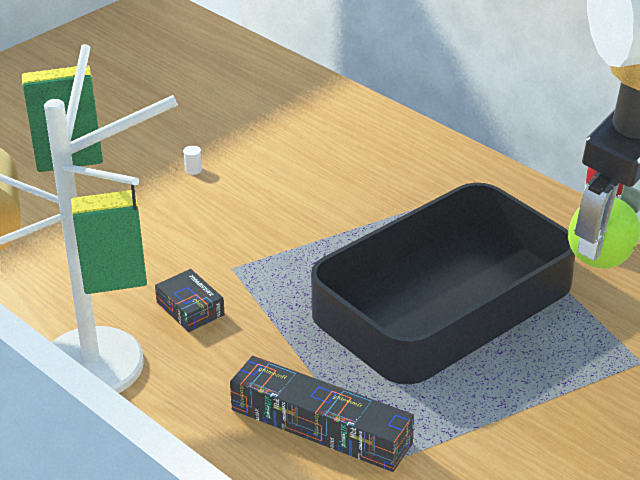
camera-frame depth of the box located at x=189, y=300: About 1.58 meters from the camera.
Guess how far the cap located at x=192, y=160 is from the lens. About 1.81 meters from the camera.
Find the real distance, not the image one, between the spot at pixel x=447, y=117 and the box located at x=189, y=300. Straight line: 0.74 meters.
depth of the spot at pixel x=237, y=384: 1.45 meters or so.
